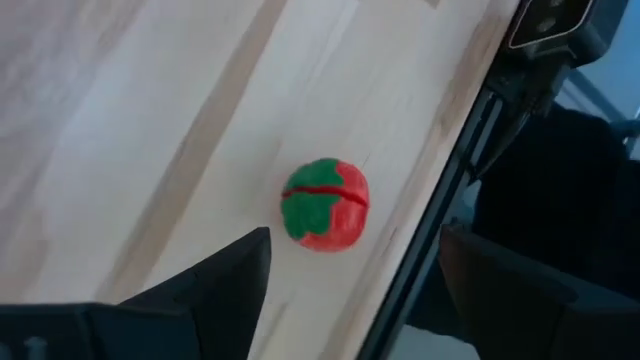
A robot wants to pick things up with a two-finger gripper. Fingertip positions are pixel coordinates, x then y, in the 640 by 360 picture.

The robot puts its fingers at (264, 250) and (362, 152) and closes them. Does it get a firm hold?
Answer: Yes

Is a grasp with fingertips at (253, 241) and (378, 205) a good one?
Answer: Yes

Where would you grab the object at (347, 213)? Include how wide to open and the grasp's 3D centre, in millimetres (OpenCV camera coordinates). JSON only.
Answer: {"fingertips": [[292, 262], [340, 142]], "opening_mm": 67, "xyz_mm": [-4, 9, 170]}

